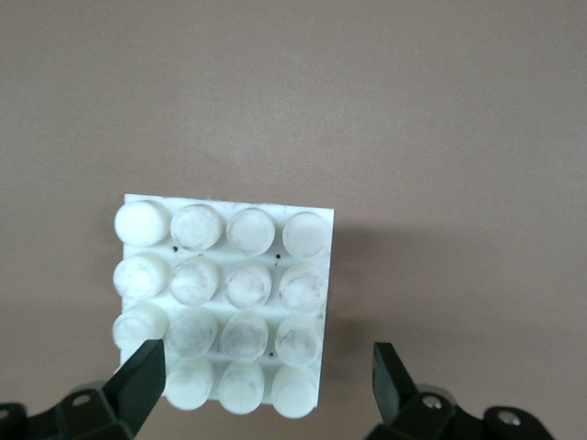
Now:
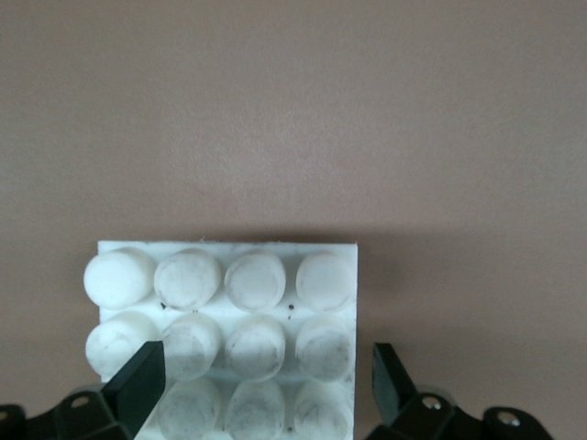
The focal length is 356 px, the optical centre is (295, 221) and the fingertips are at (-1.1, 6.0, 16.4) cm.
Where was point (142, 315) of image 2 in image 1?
[158, 256]
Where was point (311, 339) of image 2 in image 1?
[291, 279]
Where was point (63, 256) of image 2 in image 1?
[95, 205]
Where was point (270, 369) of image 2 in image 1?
[258, 301]
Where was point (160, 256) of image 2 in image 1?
[175, 209]
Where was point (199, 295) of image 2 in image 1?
[206, 239]
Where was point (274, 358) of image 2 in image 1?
[262, 292]
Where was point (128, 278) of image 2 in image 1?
[150, 222]
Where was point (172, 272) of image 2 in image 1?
[186, 220]
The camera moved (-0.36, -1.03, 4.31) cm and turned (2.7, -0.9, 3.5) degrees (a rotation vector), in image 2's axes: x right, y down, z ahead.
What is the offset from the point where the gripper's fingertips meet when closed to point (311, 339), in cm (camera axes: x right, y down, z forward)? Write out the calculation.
Same point in image 1: (291, 279)
Lens distortion: small
Without the rotation = (291, 279) rotated by (-2.7, 0.9, -3.5) degrees = (301, 296)
Shift in y = 296 - 339 = -43 px
Pixels from centre = 296 - 221 = 75 px
Depth = (focal length × move down - pixels from centre × move ahead) / shift = (356 × (-1.03) - 75 × 4.31) / (-43) = (-366.68 - 323.25) / (-43) = -689.93 / (-43) = 16.0 cm
Right of the camera = (x - centre x) × depth / focal length = (311 - 295) × 16.0 / 356 = 0.7 cm
Down from the camera = (y - centre y) × depth / focal length = (339 - 221) × 16.0 / 356 = 5.3 cm
From the fingertips = (right, down, depth) - fingertips = (0.7, 5.3, 16.0) - (-1.1, 6.0, 16.4) = (1.8, -0.7, -0.4) cm
Between the fingers? yes
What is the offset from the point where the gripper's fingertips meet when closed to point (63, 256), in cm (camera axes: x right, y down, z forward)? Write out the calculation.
Same point in image 1: (95, 205)
Lens distortion: small
Without the rotation = (95, 205) rotated by (-2.7, 0.9, -3.5) degrees = (102, 234)
Shift in x = 102 - 63 = 39 px
Pixels from centre = 102 - 295 = -193 px
Depth = (focal length × move right - pixels from centre × move ahead) / shift = (356 × (-0.36) - (-193) × 4.31) / 39 = (-128.16 - (-831.83)) / 39 = 703.67 / 39 = 18.0 cm
Right of the camera = (x - centre x) × depth / focal length = (63 - 295) × 18.0 / 356 = -11.7 cm
Down from the camera = (y - centre y) × depth / focal length = (256 - 221) × 18.0 / 356 = 1.8 cm
From the fingertips = (right, down, depth) - fingertips = (-11.7, 1.8, 18.0) - (-1.1, 6.0, 16.4) = (-10.6, -4.2, 1.6) cm
Between the fingers? no
